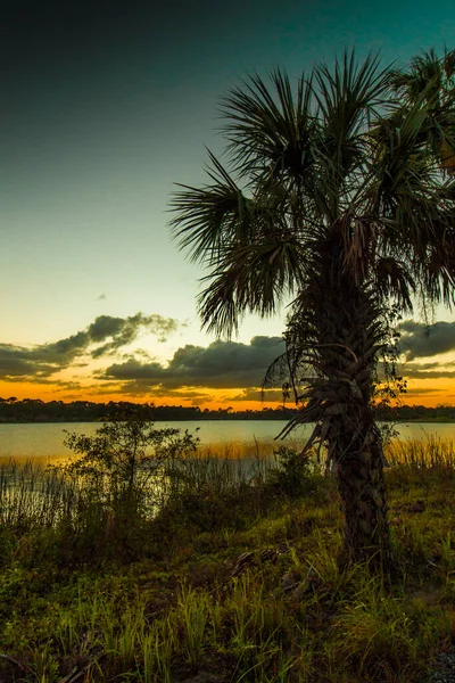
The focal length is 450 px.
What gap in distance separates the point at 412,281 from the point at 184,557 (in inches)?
192

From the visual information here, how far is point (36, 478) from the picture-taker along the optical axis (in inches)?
571

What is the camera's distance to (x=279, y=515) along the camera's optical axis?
28.8ft

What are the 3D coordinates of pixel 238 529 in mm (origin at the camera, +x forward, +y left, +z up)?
(8188, -196, -3408)

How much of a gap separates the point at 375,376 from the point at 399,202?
1.86 m

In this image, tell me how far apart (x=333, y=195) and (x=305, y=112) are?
1.00m

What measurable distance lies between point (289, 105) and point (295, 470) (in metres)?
8.09

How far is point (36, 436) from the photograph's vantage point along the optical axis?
45.0 m

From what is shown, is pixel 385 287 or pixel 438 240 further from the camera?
pixel 385 287

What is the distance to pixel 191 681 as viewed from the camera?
10.0ft

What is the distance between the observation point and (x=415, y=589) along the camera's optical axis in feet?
14.1

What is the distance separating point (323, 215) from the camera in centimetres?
499

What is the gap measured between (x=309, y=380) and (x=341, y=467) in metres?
0.94

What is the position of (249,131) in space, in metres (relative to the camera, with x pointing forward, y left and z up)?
(5.18, -0.25, 2.41)

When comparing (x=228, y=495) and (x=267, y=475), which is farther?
(x=267, y=475)

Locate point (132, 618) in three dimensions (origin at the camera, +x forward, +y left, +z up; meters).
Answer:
(3.92, 0.82, -2.40)

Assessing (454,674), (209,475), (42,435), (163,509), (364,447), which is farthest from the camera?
(42,435)

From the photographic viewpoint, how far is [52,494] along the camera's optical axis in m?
9.28

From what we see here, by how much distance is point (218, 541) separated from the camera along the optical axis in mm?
7289

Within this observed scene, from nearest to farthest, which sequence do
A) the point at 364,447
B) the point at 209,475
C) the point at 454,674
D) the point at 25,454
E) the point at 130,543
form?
the point at 454,674 → the point at 364,447 → the point at 130,543 → the point at 209,475 → the point at 25,454

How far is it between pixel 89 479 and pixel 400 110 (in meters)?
8.45

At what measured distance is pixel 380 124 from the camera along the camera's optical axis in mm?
5141
